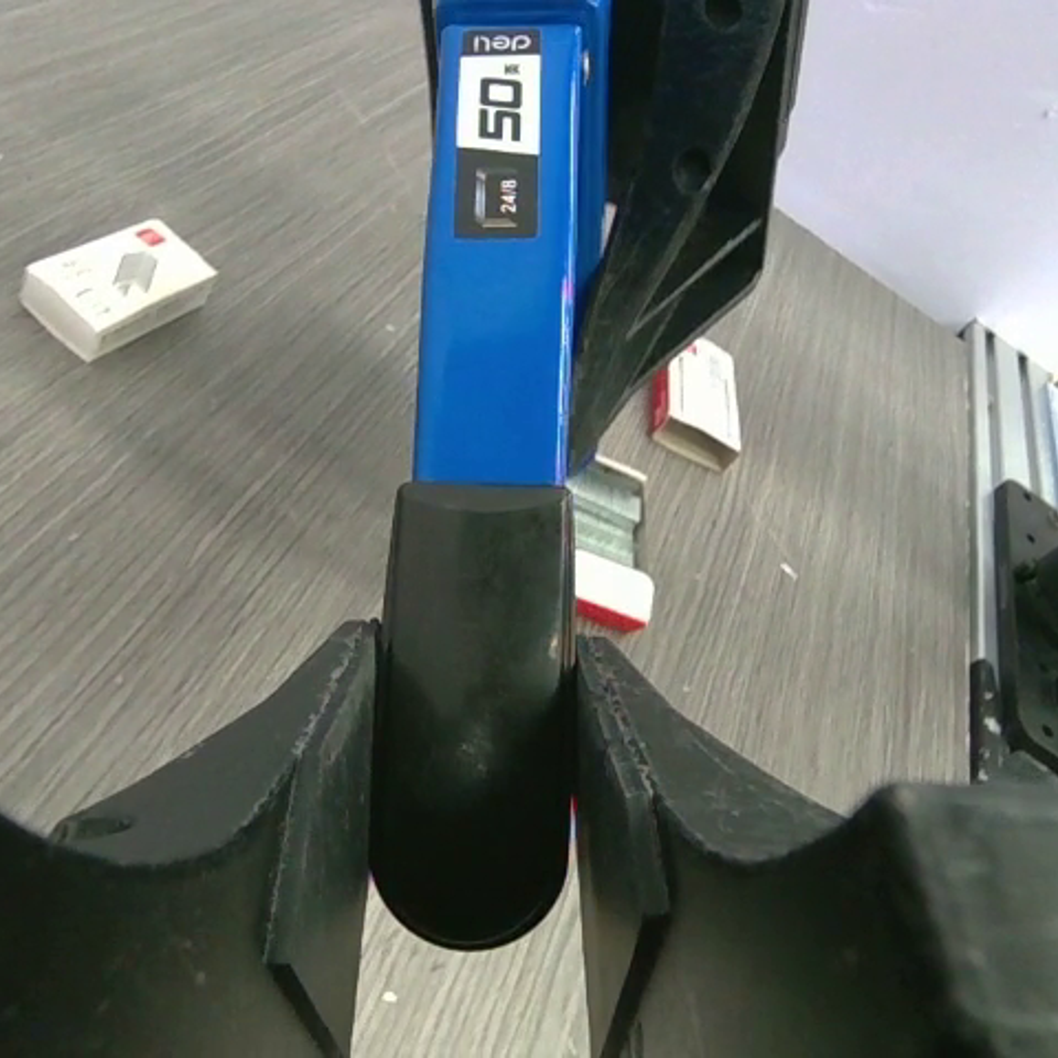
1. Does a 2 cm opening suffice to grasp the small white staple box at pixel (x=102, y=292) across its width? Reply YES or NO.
NO
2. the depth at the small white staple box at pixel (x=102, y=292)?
It's about 30.0 cm away.
